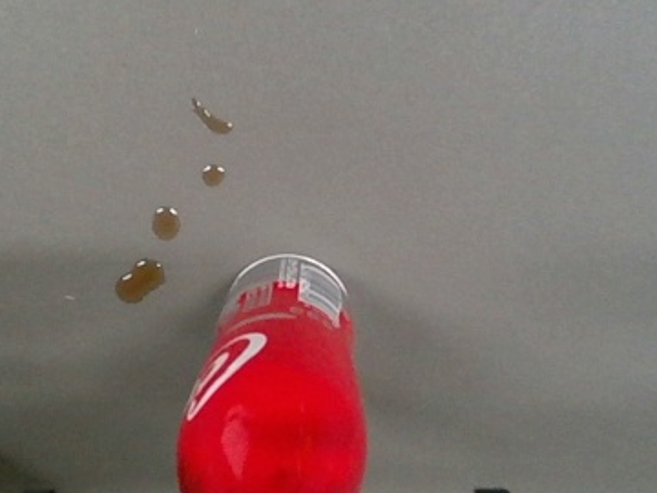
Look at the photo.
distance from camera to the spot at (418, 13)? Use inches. 10.5 in
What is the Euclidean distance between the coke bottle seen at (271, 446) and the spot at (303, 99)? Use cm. 15.2 cm
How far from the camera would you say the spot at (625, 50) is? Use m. 0.273 m
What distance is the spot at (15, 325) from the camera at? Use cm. 29.1 cm
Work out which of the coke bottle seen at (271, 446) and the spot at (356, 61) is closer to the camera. the coke bottle seen at (271, 446)
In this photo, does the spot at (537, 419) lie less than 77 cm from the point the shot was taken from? yes
